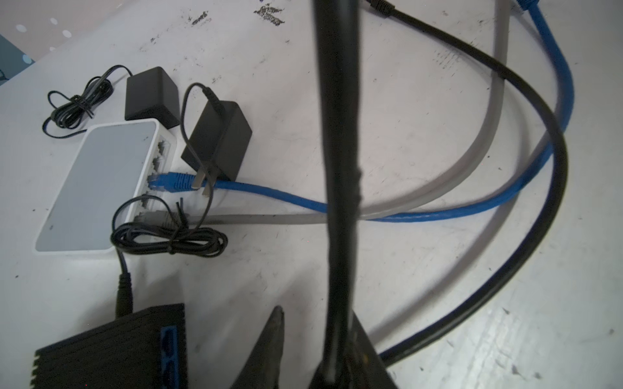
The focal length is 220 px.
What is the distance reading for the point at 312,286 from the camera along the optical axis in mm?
137

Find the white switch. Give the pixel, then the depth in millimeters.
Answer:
(101, 182), 163 millimeters

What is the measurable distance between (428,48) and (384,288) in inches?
8.08

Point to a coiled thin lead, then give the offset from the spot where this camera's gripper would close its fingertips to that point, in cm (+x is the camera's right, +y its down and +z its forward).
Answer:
[169, 239], offset (-8.7, -2.2, 4.2)

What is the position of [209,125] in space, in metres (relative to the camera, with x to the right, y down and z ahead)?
(-0.071, -0.042, 0.155)

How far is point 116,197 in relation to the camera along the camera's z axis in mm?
156

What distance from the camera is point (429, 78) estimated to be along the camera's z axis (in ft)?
0.625

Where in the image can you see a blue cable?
(269, 194)

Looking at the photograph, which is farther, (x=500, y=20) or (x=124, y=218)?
(x=500, y=20)

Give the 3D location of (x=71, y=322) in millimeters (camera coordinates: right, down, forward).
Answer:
(-161, 84, 147)

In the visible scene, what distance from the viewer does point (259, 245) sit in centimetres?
15.2

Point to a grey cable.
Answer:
[269, 219]

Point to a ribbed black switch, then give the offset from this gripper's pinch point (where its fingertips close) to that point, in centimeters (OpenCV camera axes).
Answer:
(111, 350), offset (-10.2, 2.7, 1.8)

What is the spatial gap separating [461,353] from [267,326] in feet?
0.354

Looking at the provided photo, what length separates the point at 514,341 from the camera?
4.52 inches

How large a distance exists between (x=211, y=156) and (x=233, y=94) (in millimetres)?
96

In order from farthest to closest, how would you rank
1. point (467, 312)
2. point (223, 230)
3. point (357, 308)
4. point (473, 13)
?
point (473, 13)
point (223, 230)
point (357, 308)
point (467, 312)

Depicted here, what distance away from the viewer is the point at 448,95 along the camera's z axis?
7.14 inches

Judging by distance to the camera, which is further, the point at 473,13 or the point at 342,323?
the point at 473,13

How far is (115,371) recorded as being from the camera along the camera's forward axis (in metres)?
0.109

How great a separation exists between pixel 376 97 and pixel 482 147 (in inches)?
3.47

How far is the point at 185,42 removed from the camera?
0.260 meters
